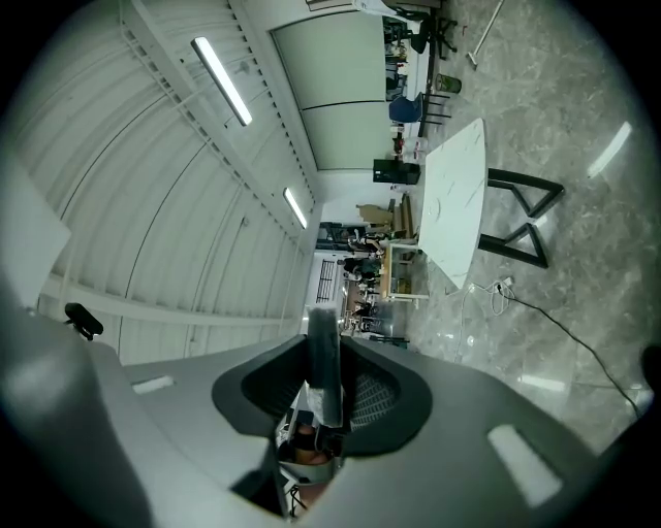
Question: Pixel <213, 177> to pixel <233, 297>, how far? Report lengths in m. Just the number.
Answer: 1.70

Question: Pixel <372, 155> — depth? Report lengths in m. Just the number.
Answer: 3.62

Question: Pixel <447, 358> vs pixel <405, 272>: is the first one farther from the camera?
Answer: nope

